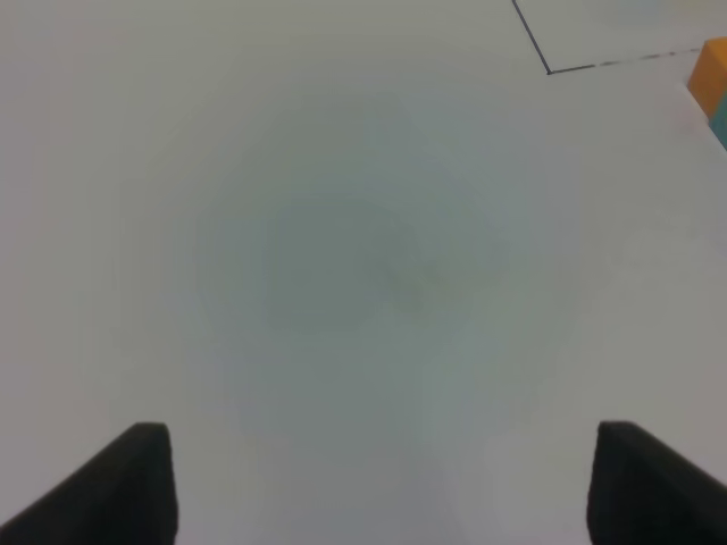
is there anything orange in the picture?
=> yes, there's something orange at the right edge, near the top.
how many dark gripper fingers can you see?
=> there are two, one in each bottom corner.
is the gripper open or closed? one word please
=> open
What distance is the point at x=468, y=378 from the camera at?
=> 372 mm
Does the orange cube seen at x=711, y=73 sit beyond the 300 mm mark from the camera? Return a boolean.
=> true
